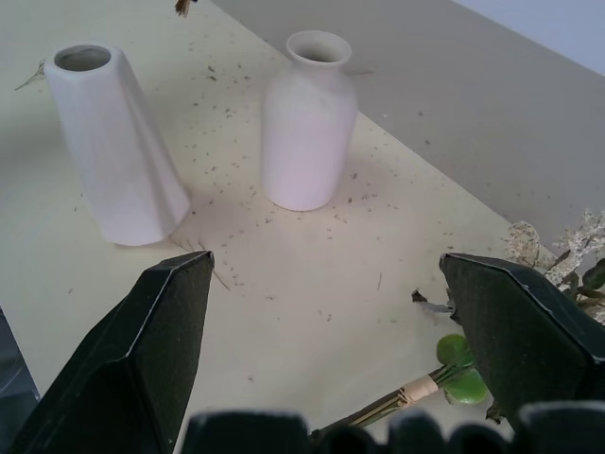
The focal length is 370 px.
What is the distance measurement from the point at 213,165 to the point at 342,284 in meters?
0.177

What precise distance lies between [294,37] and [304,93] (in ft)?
0.142

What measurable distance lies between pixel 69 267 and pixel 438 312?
301 millimetres

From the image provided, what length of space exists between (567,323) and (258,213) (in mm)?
300

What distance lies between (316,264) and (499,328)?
0.249 metres

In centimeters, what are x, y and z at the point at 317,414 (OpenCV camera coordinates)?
(1.3, 12.8, 25.4)

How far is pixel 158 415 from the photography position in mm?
65

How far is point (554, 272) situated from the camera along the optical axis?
0.251 metres

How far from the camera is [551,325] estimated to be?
0.065 metres

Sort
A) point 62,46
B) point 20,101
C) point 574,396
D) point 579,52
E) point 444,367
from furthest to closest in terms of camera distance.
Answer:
point 579,52 → point 20,101 → point 444,367 → point 62,46 → point 574,396

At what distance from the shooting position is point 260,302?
0.299 m

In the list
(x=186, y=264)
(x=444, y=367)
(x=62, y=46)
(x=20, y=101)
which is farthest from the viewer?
(x=20, y=101)

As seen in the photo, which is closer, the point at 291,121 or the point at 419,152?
the point at 291,121

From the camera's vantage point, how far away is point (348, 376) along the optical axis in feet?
0.891

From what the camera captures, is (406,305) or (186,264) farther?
(406,305)

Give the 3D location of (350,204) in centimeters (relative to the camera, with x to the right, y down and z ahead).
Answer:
(5.2, -2.2, 37.2)

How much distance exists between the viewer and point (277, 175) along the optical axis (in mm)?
326

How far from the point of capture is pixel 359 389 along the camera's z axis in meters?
0.268

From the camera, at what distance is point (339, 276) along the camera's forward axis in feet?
1.056

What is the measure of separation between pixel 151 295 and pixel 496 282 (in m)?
0.071

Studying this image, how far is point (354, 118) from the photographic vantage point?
302 mm

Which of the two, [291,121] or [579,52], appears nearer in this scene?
[291,121]

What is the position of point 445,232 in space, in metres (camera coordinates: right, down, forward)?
(0.145, 0.005, 0.367)
